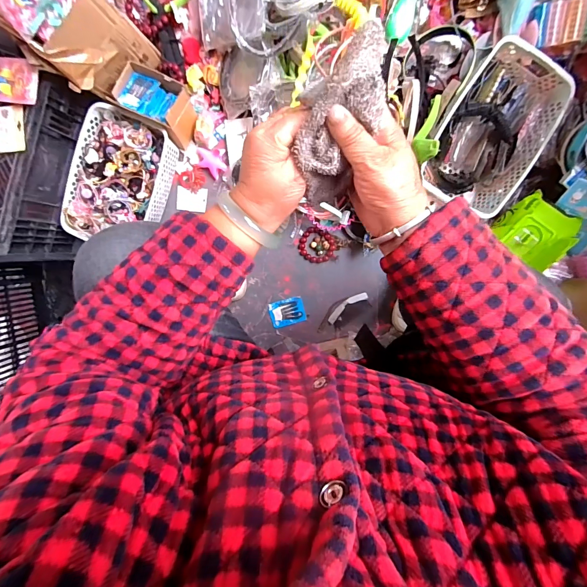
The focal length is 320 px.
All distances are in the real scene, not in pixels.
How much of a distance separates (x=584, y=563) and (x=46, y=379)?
0.347 m

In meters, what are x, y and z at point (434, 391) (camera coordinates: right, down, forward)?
(0.127, 0.088, 0.292)

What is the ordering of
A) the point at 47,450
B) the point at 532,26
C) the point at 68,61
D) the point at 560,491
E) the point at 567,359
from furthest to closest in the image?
the point at 532,26 > the point at 68,61 > the point at 567,359 > the point at 47,450 > the point at 560,491

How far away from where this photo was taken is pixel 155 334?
28.9 centimetres

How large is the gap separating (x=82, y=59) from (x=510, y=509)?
0.842 meters

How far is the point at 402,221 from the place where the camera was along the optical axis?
26.7 centimetres

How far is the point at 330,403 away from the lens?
24.0 centimetres

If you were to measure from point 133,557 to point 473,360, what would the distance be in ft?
0.874

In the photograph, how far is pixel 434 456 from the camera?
21.9 cm

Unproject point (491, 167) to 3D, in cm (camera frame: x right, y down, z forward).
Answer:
(42.6, -27.1, 69.8)

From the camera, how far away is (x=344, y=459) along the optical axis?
0.644ft

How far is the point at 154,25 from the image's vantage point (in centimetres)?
72.5

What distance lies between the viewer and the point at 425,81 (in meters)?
0.615

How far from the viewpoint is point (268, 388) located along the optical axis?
271 mm

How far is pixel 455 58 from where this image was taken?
0.664m

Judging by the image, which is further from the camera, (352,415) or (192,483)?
(352,415)

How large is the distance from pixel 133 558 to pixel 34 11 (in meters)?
0.757

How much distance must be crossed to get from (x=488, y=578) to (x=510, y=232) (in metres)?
0.620

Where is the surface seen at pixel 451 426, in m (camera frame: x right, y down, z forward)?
(0.118, 0.099, 0.241)

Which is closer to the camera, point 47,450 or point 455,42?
point 47,450

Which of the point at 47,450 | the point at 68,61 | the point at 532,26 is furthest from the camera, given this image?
the point at 532,26

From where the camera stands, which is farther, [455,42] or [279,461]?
[455,42]

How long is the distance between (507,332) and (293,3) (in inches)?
28.29
